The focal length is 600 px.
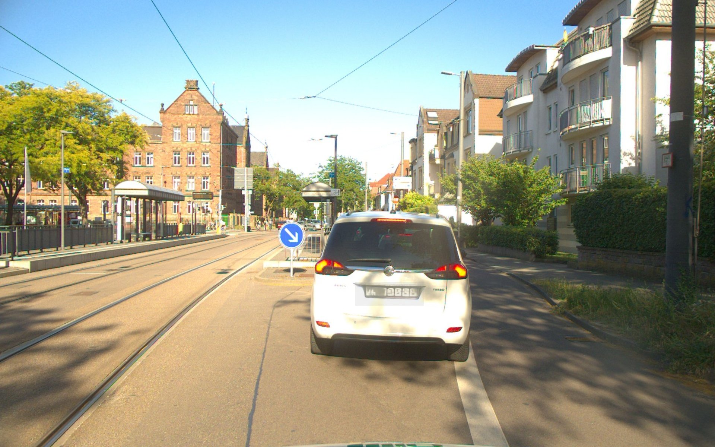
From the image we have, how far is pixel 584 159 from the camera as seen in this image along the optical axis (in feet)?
94.8

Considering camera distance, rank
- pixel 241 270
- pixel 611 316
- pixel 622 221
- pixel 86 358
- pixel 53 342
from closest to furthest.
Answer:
pixel 86 358 → pixel 53 342 → pixel 611 316 → pixel 622 221 → pixel 241 270

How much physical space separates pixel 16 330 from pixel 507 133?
1415 inches

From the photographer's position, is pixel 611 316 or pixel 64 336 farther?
pixel 611 316

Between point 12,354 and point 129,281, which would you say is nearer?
point 12,354

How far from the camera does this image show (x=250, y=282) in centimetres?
1482

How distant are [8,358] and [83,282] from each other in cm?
902

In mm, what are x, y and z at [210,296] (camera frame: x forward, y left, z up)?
(12383, 3139, -1500)

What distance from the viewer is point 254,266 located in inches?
782

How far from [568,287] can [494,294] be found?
1.59 metres

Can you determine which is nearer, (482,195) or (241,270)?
(241,270)

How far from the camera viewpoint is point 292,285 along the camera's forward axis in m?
14.1

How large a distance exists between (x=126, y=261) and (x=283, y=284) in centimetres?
1060

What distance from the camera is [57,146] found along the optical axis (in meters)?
51.0

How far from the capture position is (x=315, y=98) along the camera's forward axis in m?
21.4

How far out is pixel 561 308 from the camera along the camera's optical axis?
36.5 feet

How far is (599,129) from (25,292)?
23.3m

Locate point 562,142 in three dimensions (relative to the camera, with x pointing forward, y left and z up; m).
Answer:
(31.05, -10.29, 3.82)

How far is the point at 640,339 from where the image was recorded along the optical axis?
7738mm

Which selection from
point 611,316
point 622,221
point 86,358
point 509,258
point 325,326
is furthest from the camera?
point 509,258

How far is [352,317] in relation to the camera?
6229 mm

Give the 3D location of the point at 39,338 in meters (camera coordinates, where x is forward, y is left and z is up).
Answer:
(7.97, 4.29, -1.50)

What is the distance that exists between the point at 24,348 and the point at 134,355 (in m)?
1.52
